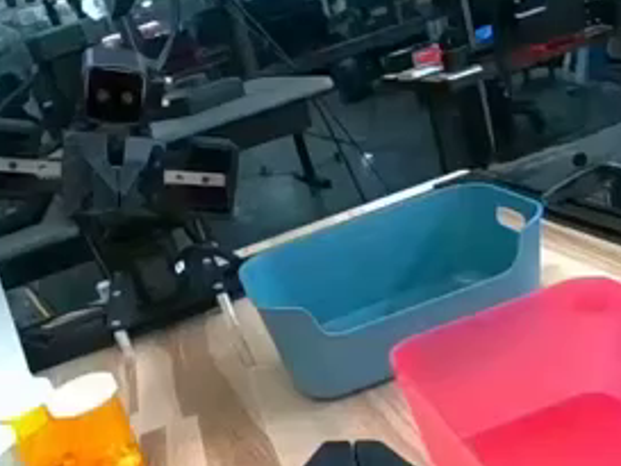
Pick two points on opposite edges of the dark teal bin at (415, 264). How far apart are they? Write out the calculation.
True span ≈ 18.9 cm
Opposite edges: (271, 335), (540, 236)
Apparent span = √((540 - 271)² + (335 - 236)²) = 287 px
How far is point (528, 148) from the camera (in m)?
3.596
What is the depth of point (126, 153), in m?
0.540
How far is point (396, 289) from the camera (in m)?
0.617
